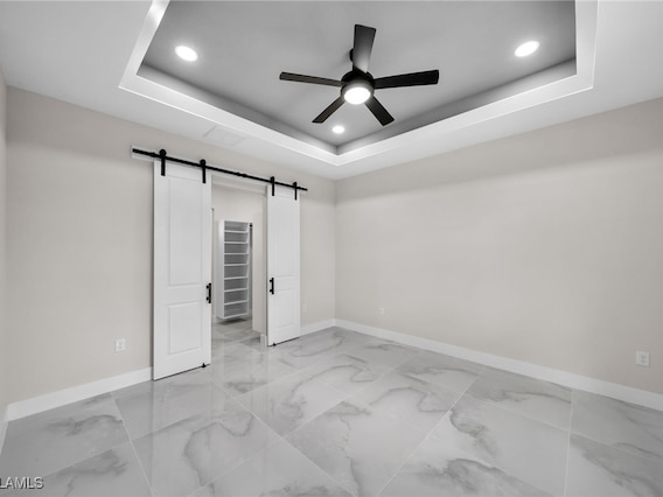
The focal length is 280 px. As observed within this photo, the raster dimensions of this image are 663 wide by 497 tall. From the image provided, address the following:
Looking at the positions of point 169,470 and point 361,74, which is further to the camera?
point 361,74

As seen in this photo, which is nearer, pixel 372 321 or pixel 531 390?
pixel 531 390

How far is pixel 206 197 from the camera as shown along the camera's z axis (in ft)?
11.7

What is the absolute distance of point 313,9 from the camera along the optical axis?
2.10 m

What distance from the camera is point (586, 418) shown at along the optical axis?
2.35 meters

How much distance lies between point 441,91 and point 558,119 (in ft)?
4.09

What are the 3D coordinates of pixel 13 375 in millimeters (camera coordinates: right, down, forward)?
(-2638, 1052, 2392)

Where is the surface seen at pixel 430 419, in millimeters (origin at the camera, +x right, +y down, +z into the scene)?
(834, 1442, 2366)

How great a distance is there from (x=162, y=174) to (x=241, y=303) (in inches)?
142

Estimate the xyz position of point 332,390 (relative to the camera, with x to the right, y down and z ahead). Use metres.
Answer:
(0.01, 1.45, 2.88)

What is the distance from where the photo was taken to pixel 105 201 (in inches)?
113

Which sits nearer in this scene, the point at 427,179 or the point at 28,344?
the point at 28,344

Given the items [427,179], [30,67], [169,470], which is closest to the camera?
[169,470]

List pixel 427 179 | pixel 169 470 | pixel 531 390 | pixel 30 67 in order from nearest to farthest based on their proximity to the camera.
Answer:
pixel 169 470 → pixel 30 67 → pixel 531 390 → pixel 427 179

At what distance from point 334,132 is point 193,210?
227 centimetres

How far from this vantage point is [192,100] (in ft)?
9.63

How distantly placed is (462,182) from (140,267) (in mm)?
4022

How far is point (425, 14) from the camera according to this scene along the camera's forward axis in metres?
2.12

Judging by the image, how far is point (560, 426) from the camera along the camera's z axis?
88.5 inches

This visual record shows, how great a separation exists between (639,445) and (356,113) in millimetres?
4032

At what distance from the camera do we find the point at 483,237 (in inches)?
140

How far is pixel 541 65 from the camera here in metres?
2.70

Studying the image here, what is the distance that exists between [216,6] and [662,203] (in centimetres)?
409
